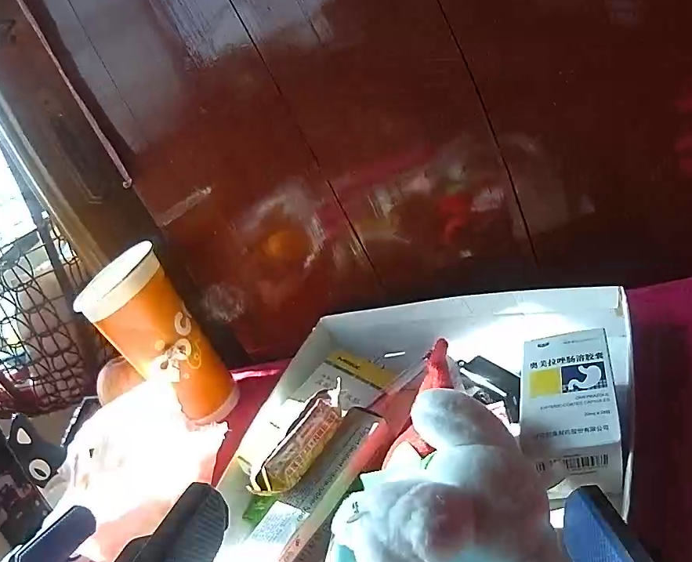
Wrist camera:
Determine whether pixel 231,495 is located at a distance greater than 40 centimeters from the camera.
Answer:
no
Estimate depth: the white plush toy at 462,513.
Answer:
15.9 centimeters
Compute the depth of pixel 49,112 in camera coordinates.
Answer:
41.2 centimeters
What's the camera depth reading for pixel 284,328?
Answer:
44.8 centimeters
Check whether pixel 417,379 lies at a greater depth than pixel 48,80.
Answer:
no
How far is pixel 48,80 to the white plush toy at 462,513?
Answer:
53.7 centimeters
